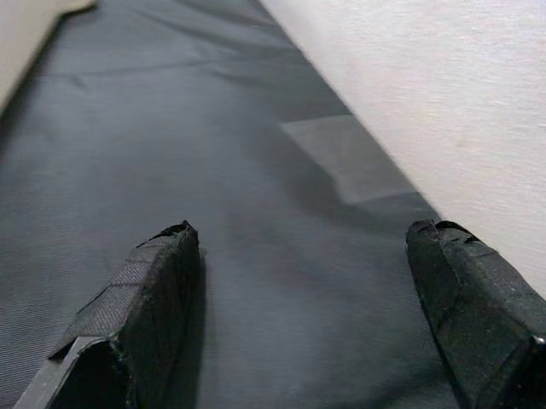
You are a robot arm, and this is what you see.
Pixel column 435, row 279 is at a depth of 8.3 cm.
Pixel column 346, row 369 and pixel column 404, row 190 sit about 9.0 cm from each other.
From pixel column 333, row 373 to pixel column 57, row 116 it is 17.9 cm.
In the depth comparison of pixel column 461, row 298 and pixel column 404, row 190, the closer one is pixel column 461, row 298.
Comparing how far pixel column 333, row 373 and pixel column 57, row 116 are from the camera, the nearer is pixel column 333, row 373.
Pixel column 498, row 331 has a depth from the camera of 6.2 cm.
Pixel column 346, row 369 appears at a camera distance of 8.3 cm.
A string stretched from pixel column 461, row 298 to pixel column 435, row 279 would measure 1.0 cm.
